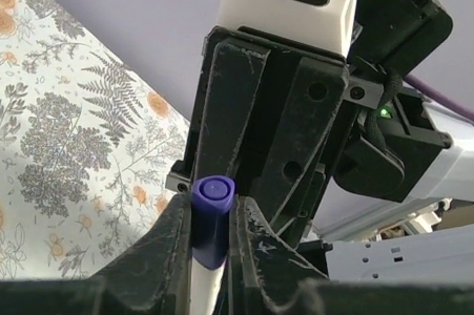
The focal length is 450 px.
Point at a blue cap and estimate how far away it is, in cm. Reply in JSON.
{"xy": [212, 195], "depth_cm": 12.6}
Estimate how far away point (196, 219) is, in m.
0.126
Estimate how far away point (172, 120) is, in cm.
66.8
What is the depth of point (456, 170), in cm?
30.7
